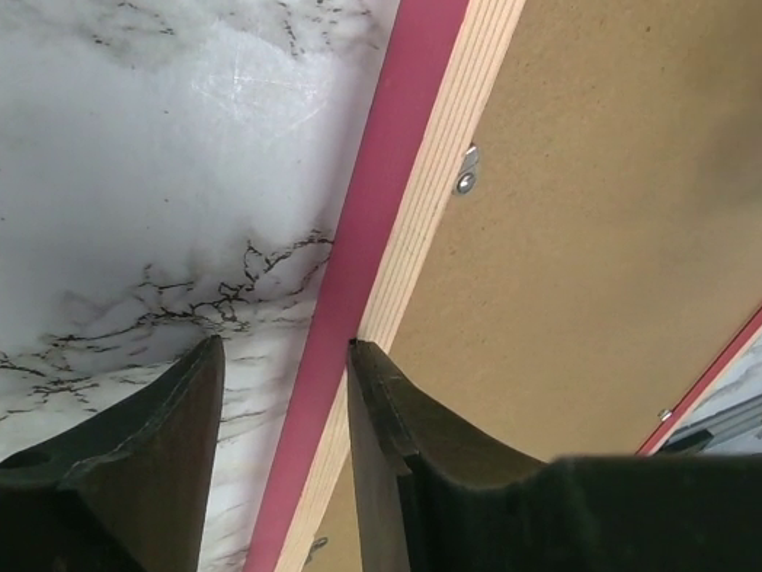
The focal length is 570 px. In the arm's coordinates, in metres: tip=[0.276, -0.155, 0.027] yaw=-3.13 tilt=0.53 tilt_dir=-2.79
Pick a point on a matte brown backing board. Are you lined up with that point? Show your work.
Matte brown backing board: pixel (615, 189)
Spot straight below the gripper: (265, 321)
Gap right in the image ~ 0.120 m
Gap up in the image ~ 0.014 m
Image right, in the arm's axes = (cos(yaw), sin(yaw)) = (cos(-3.13), sin(-3.13)) = (-1.000, -0.012)
Image up, in the arm's axes = (-sin(yaw), cos(yaw)) = (0.012, -1.000)
Move = gap right * image right + gap up * image up = 0.120 * (-1.000, -0.012) + 0.014 * (0.012, -1.000) = (-0.120, -0.015) m
New position = tip + move = (0.276, -0.155) + (-0.120, -0.015) = (0.156, -0.170) m
Length of the move = sqrt((-0.120)**2 + (-0.015)**2) = 0.121 m
Lined up (within 0.02 m)? 0.121 >= 0.02, so no
